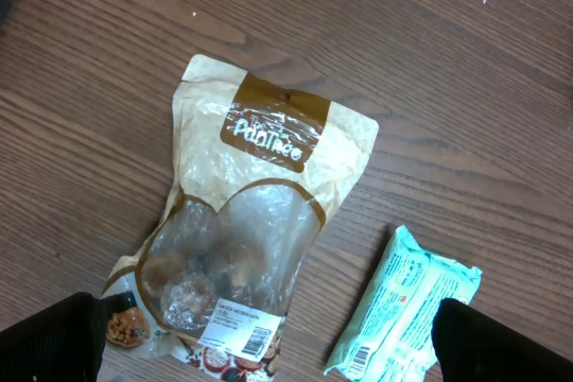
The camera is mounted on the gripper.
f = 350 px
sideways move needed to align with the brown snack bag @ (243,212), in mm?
left 16
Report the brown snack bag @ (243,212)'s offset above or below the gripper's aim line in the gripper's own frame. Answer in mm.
down 50
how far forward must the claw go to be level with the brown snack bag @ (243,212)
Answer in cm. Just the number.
14.3
